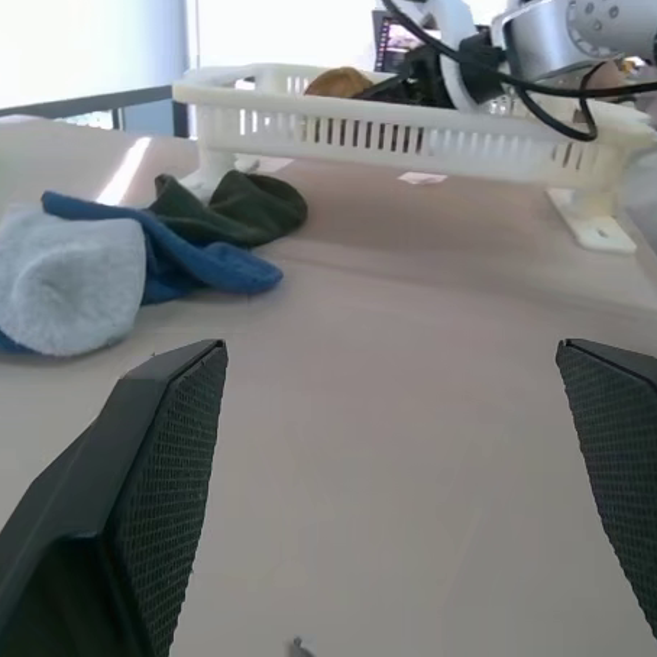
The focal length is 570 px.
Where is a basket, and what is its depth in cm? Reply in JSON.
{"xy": [502, 143], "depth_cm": 39.1}
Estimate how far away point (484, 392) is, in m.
0.265
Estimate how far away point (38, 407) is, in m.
0.234
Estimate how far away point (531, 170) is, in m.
0.402
